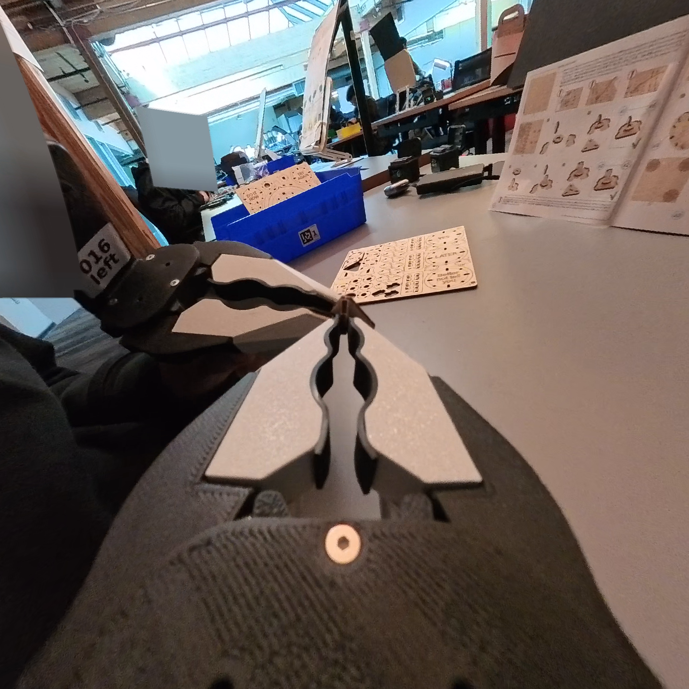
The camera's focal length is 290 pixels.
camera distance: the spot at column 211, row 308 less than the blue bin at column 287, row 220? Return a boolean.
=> true
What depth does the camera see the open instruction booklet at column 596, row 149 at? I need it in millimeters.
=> ~328 millimeters
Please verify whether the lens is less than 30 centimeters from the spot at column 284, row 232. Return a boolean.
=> false
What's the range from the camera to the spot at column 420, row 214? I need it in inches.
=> ~21.7 inches
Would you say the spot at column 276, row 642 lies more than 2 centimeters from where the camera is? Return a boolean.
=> true
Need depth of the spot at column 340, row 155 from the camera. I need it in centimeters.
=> ~131.4 centimeters
